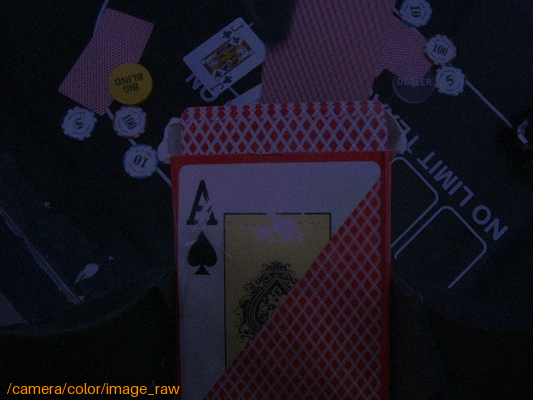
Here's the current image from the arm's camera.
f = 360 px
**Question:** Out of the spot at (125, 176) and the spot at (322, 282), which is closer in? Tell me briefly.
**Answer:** The spot at (322, 282), it seems.

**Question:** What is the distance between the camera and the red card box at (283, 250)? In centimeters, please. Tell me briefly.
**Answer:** Close to 10.3 cm.

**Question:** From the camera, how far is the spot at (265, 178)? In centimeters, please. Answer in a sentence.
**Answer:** It's roughly 10.5 cm from the lens.

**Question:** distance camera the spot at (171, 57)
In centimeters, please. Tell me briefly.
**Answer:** Close to 43.5 cm.

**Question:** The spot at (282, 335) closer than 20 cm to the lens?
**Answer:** yes

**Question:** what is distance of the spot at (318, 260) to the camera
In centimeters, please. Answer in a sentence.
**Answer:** The spot at (318, 260) sits about 10.2 cm away.

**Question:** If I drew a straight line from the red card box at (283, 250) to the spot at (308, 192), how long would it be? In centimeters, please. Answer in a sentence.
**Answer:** My estimate is 1.8 cm.

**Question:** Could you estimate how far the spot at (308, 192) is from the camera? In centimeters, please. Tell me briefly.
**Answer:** 10.3 cm.

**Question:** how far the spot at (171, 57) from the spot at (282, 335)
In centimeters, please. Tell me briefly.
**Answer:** Around 40.9 cm, point to point.

